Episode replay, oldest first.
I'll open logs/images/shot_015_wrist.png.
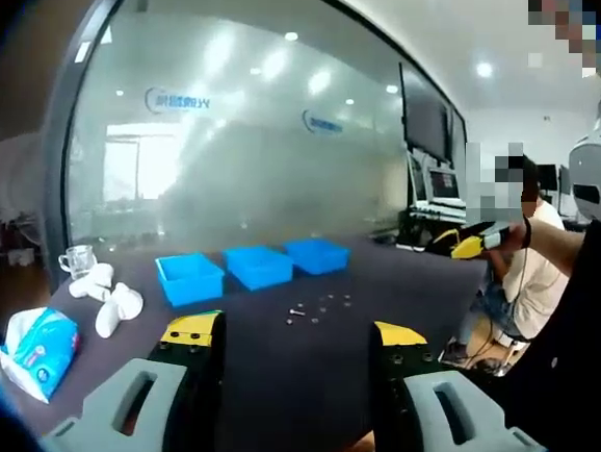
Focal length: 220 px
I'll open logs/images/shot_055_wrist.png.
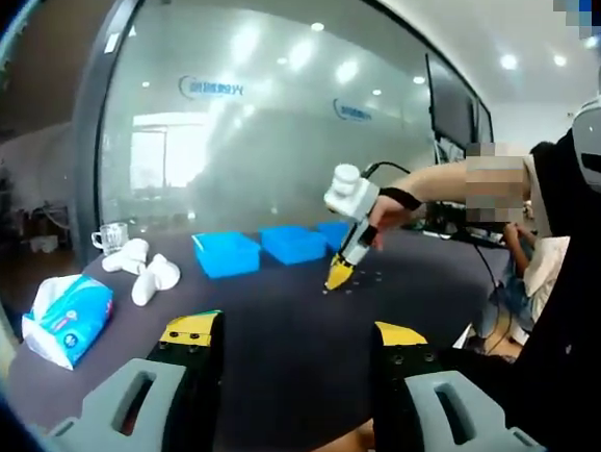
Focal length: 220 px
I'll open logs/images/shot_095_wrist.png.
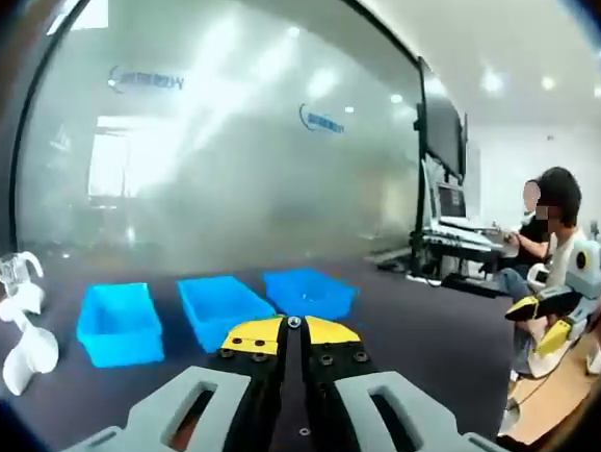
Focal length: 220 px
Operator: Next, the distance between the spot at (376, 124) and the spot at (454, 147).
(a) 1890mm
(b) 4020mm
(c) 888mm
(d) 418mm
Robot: d
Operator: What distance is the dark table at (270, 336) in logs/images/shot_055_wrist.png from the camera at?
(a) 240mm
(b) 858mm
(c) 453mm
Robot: a
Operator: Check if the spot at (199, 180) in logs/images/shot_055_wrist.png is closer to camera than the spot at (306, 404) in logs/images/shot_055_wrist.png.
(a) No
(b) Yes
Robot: a
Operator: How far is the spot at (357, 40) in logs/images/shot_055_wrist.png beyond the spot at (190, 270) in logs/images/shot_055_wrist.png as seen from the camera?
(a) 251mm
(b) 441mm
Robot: b
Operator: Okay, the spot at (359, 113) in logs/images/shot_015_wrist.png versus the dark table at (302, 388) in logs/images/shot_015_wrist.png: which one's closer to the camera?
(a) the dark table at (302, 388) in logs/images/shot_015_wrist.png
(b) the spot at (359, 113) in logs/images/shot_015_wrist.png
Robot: a
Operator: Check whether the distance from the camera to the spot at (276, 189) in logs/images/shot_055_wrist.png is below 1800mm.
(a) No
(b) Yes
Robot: b
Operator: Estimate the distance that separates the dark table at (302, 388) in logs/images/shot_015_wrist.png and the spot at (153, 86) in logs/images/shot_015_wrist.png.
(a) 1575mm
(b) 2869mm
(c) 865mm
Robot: c
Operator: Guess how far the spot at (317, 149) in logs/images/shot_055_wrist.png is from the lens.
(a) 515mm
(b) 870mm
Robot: b
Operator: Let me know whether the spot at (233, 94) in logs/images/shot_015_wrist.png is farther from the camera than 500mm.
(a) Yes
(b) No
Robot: a
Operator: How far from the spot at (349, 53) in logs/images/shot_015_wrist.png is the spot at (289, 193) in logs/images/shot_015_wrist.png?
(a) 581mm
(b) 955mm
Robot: b
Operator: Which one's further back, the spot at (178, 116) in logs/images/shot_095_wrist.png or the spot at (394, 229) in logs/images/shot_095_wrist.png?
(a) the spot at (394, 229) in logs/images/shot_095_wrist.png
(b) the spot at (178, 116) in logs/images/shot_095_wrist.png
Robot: a
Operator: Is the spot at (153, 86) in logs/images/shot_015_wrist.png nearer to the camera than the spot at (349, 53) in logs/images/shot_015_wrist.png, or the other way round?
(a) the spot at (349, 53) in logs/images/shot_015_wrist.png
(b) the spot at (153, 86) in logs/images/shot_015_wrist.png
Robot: b
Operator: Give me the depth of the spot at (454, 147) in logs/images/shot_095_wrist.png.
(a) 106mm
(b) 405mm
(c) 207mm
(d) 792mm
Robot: d
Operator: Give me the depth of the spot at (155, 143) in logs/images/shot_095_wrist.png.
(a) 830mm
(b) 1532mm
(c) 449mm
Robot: c
